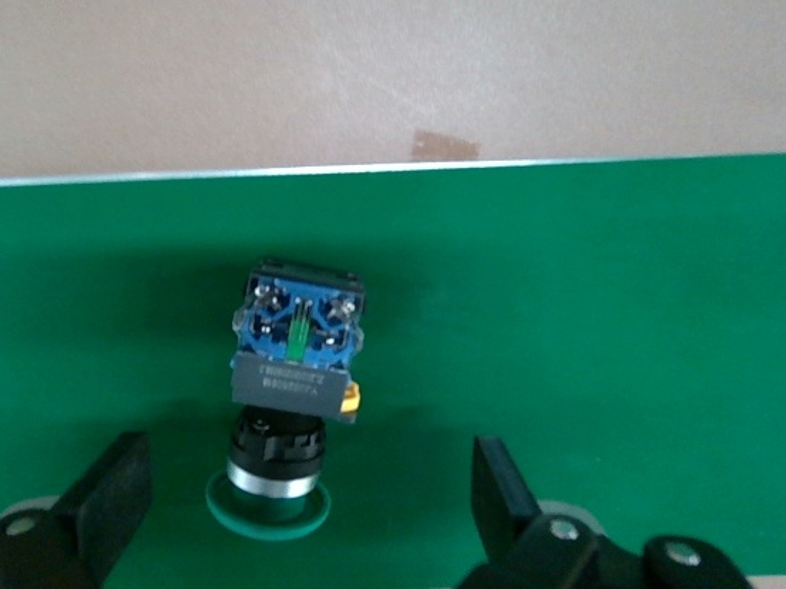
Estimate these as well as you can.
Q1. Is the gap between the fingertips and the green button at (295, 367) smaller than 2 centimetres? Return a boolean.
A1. False

